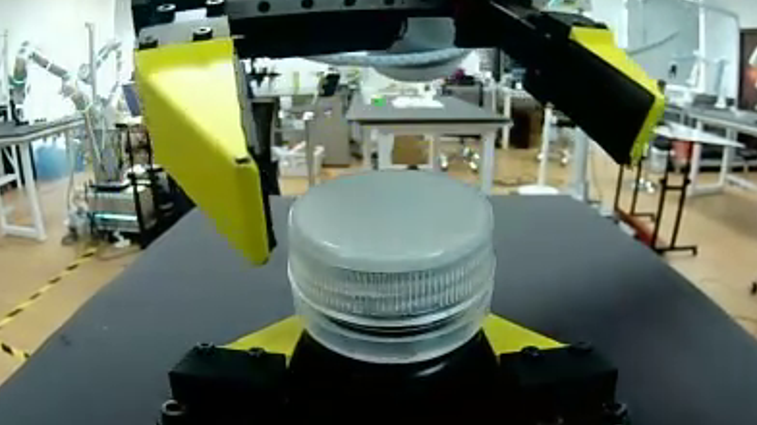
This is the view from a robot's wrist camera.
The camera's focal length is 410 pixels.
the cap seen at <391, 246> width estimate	4.2 cm
